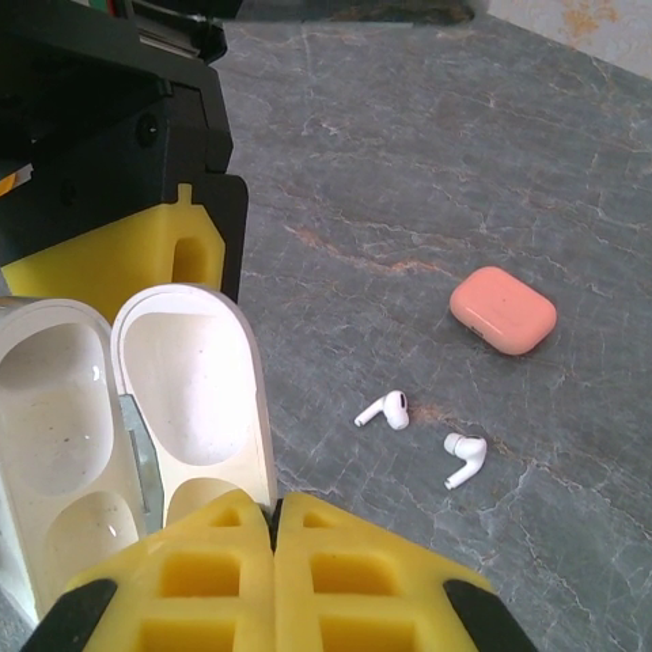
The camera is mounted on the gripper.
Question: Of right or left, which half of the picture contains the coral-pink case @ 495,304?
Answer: right

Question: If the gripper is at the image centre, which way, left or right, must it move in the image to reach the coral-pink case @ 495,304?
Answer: right

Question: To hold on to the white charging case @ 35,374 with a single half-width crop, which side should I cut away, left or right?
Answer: right

